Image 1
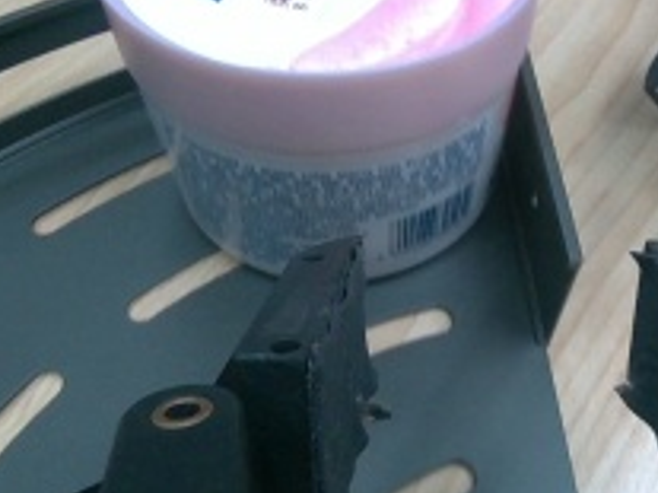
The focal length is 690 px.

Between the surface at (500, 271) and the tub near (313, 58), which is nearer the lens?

the tub near (313, 58)

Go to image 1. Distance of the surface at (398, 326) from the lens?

about 6.9 in

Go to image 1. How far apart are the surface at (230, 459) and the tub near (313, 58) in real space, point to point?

about 3.3 in

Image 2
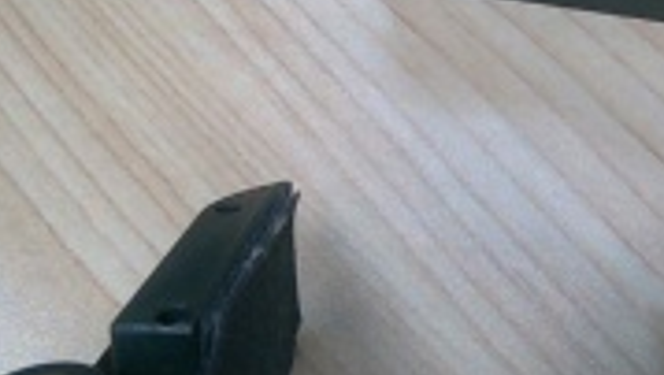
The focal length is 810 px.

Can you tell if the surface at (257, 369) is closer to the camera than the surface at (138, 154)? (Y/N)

Y

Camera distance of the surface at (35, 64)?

about 5.5 in

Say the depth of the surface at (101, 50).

about 5.5 in

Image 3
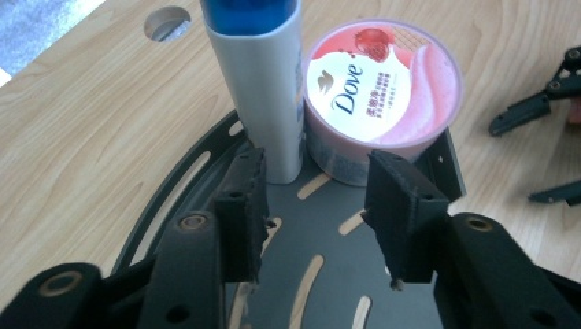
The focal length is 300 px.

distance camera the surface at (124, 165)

about 9.7 in

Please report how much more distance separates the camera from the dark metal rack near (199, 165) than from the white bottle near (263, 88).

about 4.2 in

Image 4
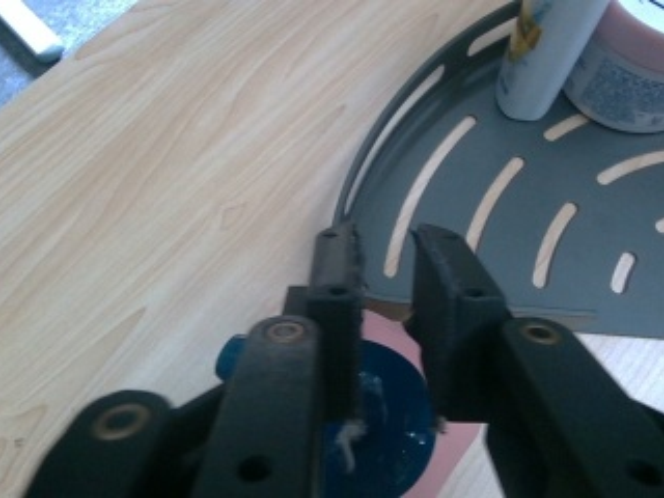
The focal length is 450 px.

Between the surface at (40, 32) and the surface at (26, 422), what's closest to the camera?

the surface at (26, 422)

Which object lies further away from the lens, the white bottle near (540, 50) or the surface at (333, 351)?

the white bottle near (540, 50)

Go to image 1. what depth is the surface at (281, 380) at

about 3.0 in

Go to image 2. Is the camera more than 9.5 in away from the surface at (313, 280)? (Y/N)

N

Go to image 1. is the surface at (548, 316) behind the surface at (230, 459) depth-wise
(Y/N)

Y

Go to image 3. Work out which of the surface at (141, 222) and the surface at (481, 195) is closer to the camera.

the surface at (141, 222)

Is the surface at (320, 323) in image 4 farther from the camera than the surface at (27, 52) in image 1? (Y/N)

N

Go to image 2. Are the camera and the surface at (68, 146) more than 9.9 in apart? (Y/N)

N

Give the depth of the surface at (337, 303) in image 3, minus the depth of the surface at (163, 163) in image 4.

-3.8 in

